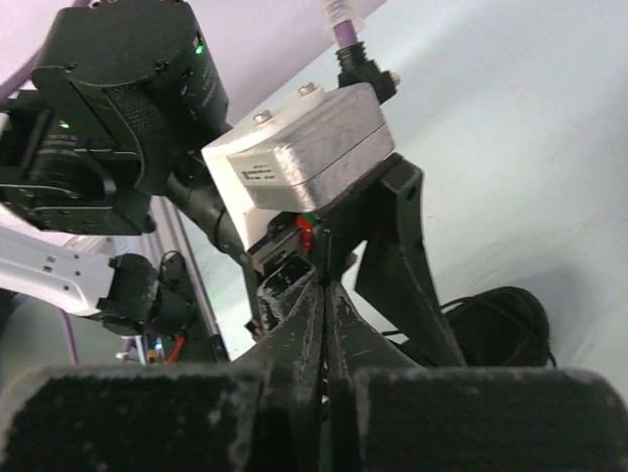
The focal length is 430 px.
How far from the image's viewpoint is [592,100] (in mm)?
465

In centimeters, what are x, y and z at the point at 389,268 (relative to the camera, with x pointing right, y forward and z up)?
(3.9, 22.1, -1.7)

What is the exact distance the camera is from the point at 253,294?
0.656 feet

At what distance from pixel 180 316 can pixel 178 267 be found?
0.302ft

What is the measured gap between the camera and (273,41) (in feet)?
2.31

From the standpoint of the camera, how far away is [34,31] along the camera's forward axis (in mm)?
571

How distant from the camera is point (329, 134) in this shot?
0.427ft

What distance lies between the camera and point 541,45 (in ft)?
1.72

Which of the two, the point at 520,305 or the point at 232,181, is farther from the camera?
the point at 520,305

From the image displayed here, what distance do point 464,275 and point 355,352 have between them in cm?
40.2

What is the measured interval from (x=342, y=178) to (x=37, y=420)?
4.48 inches

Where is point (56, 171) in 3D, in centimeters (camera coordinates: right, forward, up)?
(-12.8, 21.8, 3.2)

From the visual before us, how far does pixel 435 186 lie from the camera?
20.24 inches

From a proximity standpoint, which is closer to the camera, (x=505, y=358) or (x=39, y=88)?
(x=39, y=88)

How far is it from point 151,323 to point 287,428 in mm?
547

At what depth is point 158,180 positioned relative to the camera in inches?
8.63

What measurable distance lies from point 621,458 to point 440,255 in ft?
1.52

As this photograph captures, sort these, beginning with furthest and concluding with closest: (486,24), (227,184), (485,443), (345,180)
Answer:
1. (486,24)
2. (227,184)
3. (345,180)
4. (485,443)

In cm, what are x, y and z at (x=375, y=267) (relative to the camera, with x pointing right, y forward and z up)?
(3.3, 23.2, -1.7)

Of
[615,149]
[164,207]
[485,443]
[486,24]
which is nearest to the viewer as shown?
[485,443]

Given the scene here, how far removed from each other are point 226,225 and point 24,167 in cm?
10.7

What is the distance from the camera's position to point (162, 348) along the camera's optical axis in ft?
1.98

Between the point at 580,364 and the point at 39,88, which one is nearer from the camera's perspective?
the point at 39,88
